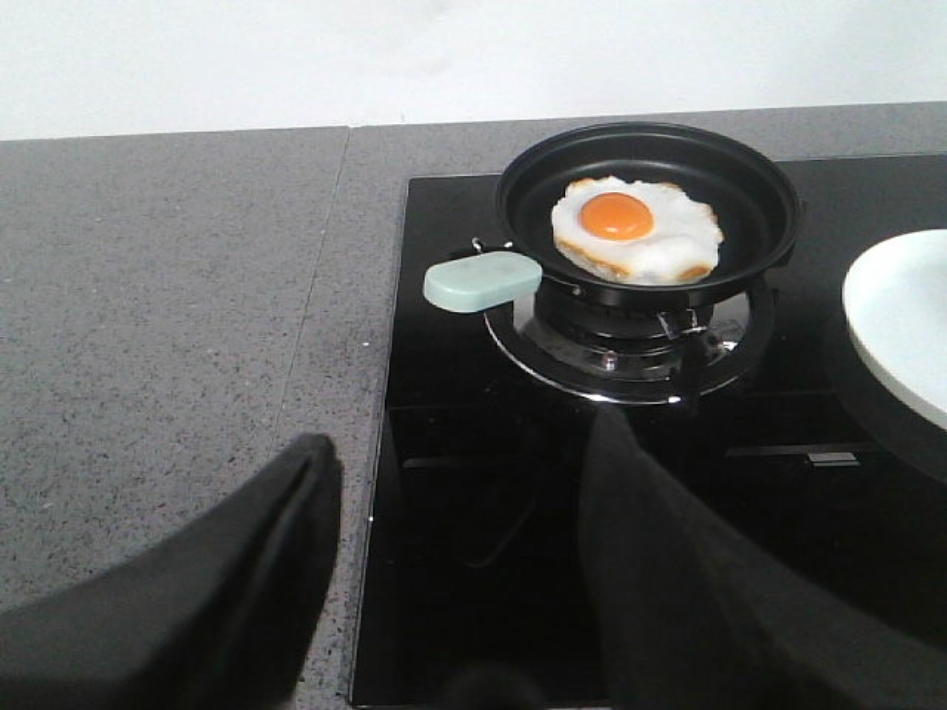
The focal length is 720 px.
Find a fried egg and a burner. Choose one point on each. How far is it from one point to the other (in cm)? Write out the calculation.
Fried egg: at (639, 232), depth ~ 39.6 cm
Burner: at (623, 358), depth ~ 40.8 cm
Offset across the image ~ 6.9 cm
Depth offset = 40.8 - 39.6 = 1.2 cm
Straight-line distance = sqrt(offset across the image**2 + depth offset**2) = sqrt(6.9**2 + 1.2**2) = 7.0 cm
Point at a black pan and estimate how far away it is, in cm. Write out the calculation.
Location: (755, 200)
Opposite edges: (499, 217), (799, 217)
Span in the image = 799 - 499 = 300 px
Actual span ~ 15.6 cm
Distance from the camera = focal length * actual span / span in the image = 720 * 15.6 / 300 = 37.4 cm
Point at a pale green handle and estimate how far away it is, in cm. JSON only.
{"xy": [471, 284], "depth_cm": 30.9}
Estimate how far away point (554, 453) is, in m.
0.377
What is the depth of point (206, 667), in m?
0.072
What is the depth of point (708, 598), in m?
0.082
